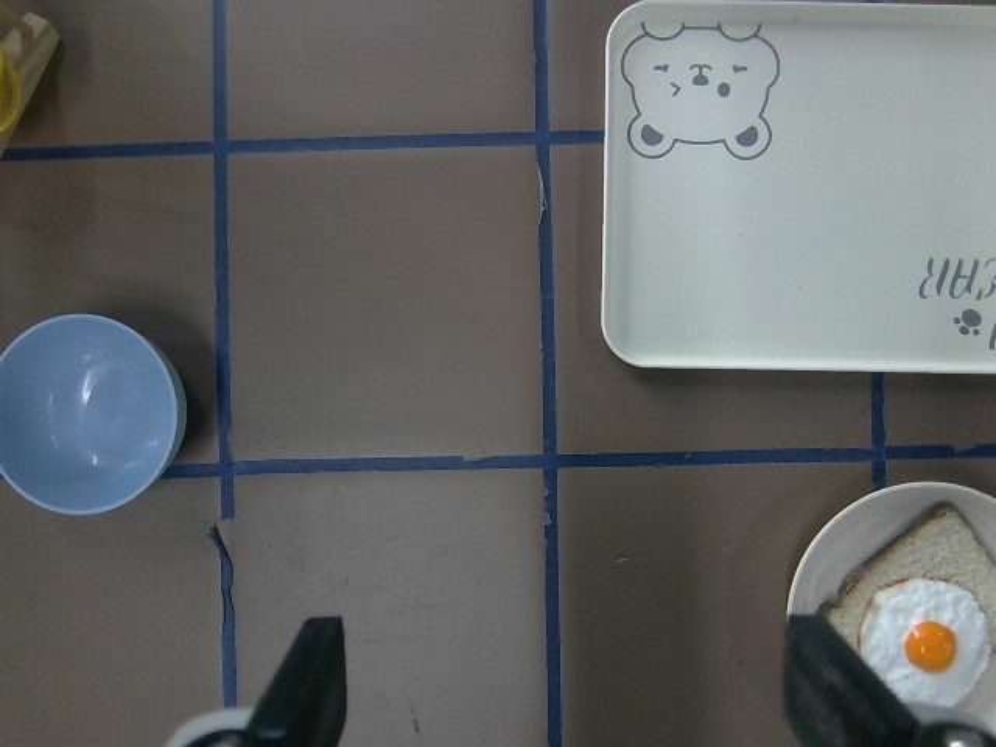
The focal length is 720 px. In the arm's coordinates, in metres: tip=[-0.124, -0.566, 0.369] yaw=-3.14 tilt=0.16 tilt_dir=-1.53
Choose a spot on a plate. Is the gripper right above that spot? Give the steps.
Plate: at (810, 578)
Going straight down, the gripper lands at: (528, 478)
Gap right in the image ≈ 0.200 m
Gap up in the image ≈ -0.072 m
Image right, in the arm's axes = (cos(yaw), sin(yaw)) = (cos(-3.14), sin(-3.14)) = (-1.000, -0.002)
Image up, in the arm's axes = (-sin(yaw), cos(yaw)) = (0.002, -1.000)
Move = gap right * image right + gap up * image up = 0.200 * (-1.000, -0.002) + (-0.072) * (0.002, -1.000) = (-0.200, 0.072) m
Goal = tip + move = (-0.124, -0.566) + (-0.200, 0.072) = (-0.324, -0.494) m
Distance to move = sqrt((-0.200)^2 + 0.072^2) = 0.213 m
Lined up (within 0.02 m)? 0.213 >= 0.02, so no
